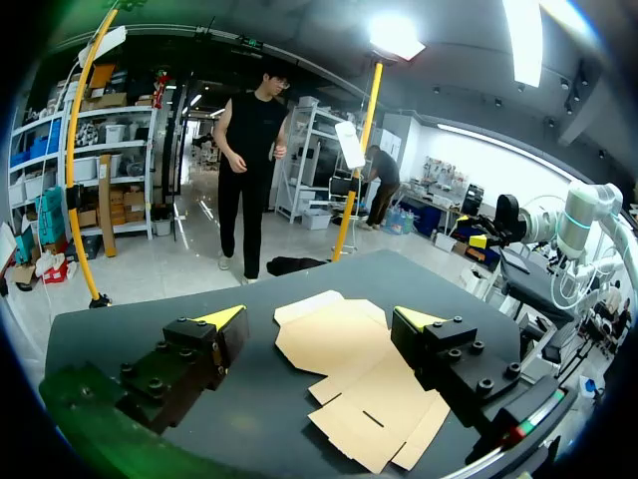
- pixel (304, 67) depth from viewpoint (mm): 2759
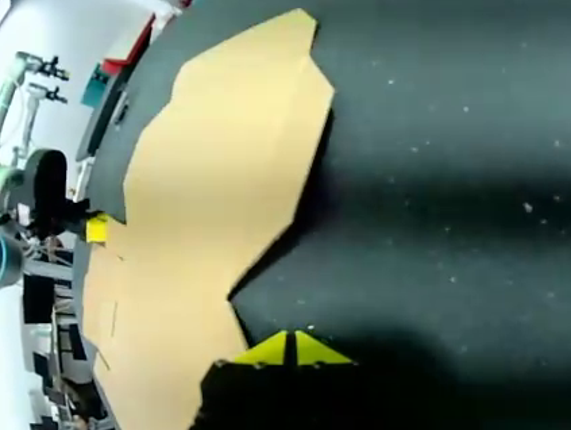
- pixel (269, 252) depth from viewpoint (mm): 124
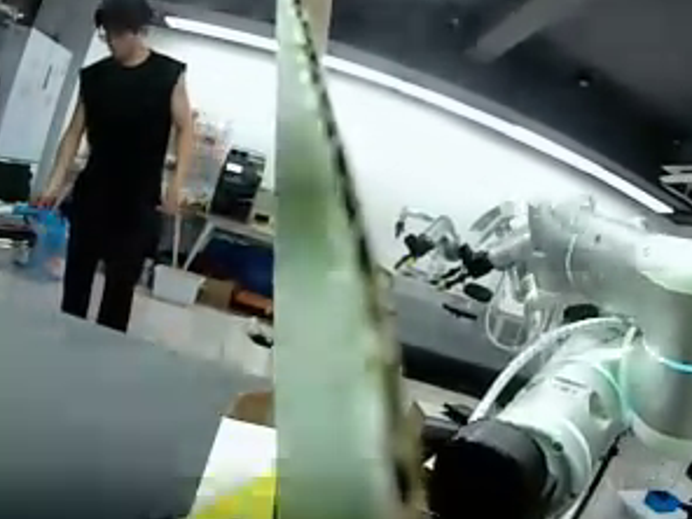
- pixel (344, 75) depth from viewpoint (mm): 4757
